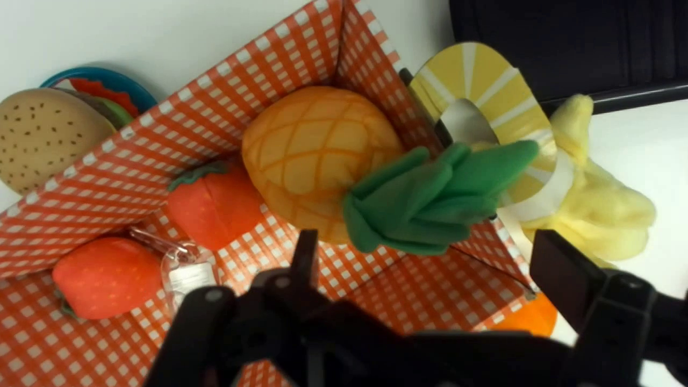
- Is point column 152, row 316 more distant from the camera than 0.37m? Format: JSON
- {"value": false}
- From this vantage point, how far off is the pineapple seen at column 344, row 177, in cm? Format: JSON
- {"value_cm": 18.2}
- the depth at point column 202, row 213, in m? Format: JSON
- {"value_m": 0.237}
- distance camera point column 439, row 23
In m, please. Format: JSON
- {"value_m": 0.274}
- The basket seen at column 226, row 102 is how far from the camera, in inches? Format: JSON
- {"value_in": 7.7}
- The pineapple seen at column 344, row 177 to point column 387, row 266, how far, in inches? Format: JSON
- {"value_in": 5.2}
